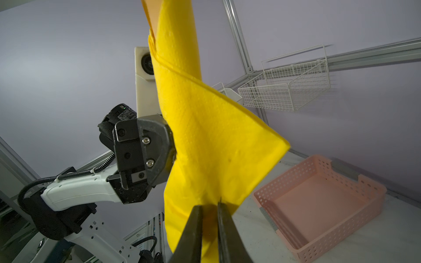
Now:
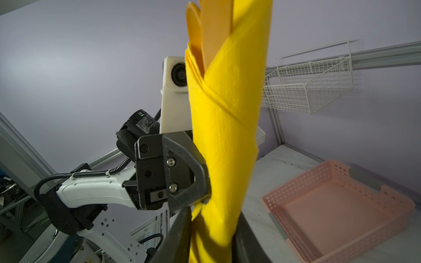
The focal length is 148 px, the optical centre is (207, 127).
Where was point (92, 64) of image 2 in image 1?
[82, 67]
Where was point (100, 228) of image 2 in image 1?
[89, 231]
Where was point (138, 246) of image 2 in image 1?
[130, 248]
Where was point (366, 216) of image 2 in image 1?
[347, 204]
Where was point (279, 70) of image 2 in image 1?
[265, 73]
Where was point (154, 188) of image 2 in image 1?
moved
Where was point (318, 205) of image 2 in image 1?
[305, 198]
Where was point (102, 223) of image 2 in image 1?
[91, 226]
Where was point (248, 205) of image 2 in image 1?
hidden
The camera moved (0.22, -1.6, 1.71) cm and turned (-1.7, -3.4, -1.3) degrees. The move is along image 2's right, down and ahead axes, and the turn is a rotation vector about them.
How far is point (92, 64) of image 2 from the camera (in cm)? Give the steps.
Same point in image 1: (82, 67)
Lens distortion: small
Corrected for the turn = (82, 67) rotated by (1.7, 3.4, 1.3) degrees = (96, 62)
Shift in x = 96 - 92 = 4 px, too small to triangulate
Estimated depth ≈ 56.9 cm
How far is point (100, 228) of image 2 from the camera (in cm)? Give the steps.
Same point in image 1: (89, 231)
Lens distortion: small, but non-square pixels can throw off triangulation
Estimated depth ≈ 37.2 cm
